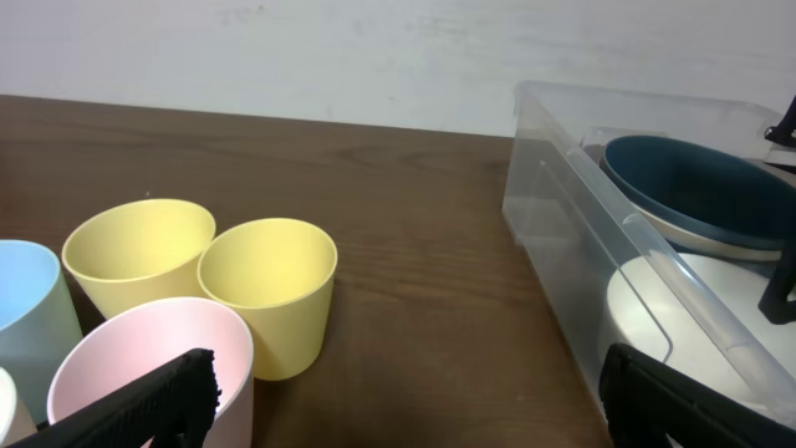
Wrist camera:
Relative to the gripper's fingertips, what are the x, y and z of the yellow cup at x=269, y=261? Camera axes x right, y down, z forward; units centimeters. [-8.9, -0.9, 17.9]
